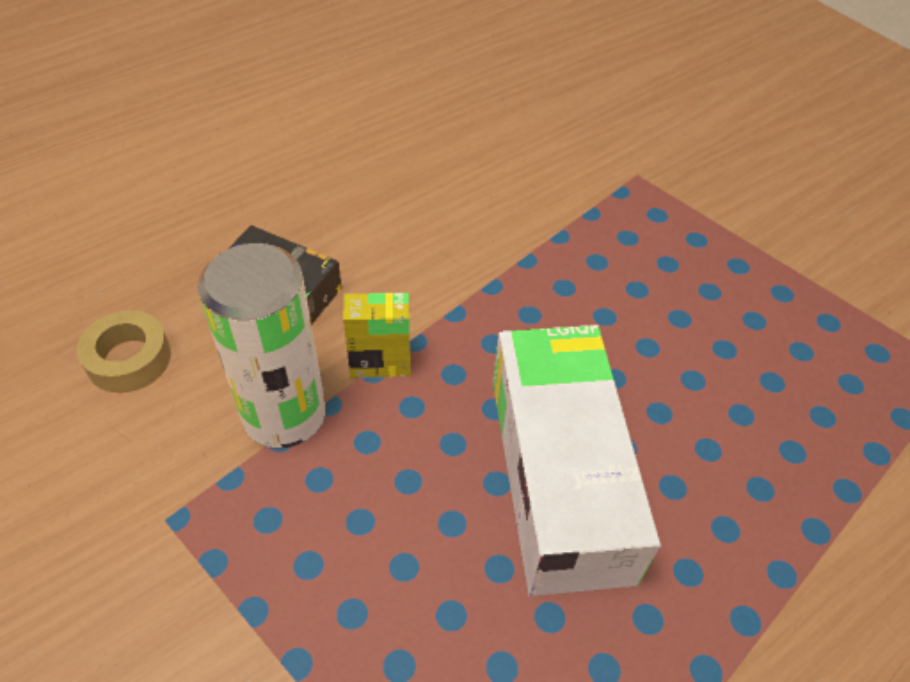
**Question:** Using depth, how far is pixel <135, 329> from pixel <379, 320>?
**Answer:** 177 mm

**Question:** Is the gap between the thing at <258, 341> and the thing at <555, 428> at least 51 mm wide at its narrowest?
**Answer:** yes

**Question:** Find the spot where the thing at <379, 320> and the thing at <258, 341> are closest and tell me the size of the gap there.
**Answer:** 24 mm

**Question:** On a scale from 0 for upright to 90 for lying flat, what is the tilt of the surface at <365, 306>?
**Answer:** 90 deg

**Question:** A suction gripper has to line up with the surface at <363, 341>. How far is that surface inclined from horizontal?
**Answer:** 90 deg

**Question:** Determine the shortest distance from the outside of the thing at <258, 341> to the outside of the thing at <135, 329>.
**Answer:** 65 mm

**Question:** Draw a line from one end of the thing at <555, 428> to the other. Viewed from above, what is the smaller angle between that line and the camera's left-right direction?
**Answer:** 84 deg

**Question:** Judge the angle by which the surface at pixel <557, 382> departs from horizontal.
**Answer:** 0 deg

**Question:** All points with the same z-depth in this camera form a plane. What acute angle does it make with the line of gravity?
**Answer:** 52 deg

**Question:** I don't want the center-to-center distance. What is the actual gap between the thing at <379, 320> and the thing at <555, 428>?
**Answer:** 55 mm

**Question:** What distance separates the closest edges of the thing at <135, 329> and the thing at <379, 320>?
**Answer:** 122 mm

